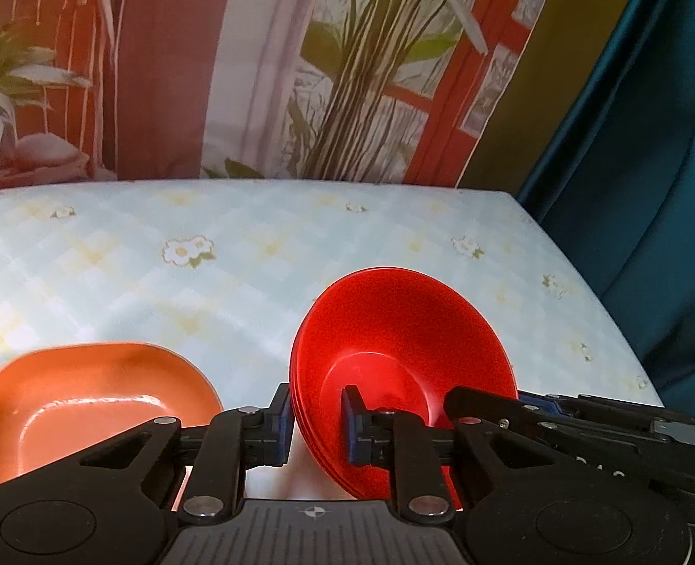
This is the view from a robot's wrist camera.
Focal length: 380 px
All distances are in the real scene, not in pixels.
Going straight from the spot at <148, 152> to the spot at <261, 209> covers 181 millimetres.
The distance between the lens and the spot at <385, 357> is 214 millimetres.
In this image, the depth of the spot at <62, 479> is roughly 52 millimetres.
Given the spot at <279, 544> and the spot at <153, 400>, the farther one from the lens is the spot at <153, 400>.
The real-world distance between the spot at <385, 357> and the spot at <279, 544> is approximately 169 millimetres.
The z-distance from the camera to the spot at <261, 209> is 370 millimetres.
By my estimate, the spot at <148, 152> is 403 millimetres from the camera.
